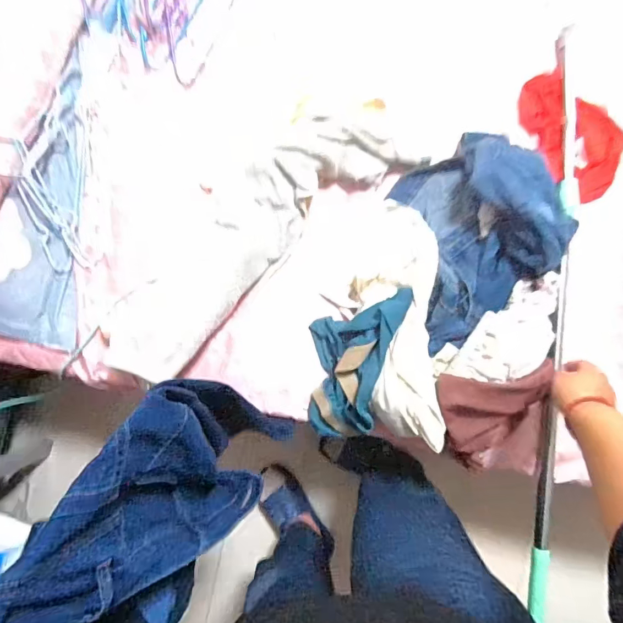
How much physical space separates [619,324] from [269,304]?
0.572m

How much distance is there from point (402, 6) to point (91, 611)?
1019 mm

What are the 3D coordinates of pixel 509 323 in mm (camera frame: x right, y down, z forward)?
(280, 17, 610)

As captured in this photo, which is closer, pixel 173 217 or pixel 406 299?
pixel 406 299

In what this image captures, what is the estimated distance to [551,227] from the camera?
1.907 feet

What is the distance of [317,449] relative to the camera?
4.104 feet

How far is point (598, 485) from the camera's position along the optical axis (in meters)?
0.463

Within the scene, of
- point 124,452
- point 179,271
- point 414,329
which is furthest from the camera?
point 179,271

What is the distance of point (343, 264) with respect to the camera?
0.736 meters

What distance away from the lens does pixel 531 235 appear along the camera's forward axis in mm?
590

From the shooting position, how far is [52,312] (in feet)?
2.522

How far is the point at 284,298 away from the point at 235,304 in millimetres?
91

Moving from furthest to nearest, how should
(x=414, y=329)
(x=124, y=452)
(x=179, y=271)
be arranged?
1. (x=179, y=271)
2. (x=414, y=329)
3. (x=124, y=452)

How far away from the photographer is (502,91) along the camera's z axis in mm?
744

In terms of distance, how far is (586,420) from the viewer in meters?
0.481

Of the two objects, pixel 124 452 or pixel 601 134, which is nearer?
pixel 124 452

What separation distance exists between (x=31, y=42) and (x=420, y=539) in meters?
0.999

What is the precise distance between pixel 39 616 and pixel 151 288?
0.511 m

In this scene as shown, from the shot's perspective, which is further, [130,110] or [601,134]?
[130,110]

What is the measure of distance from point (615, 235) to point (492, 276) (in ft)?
0.796

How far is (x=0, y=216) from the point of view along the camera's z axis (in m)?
0.731

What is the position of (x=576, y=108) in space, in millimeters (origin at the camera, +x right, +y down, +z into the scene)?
(433, -332, 706)

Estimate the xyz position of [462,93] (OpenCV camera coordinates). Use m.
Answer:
(0.262, -0.379, 0.752)
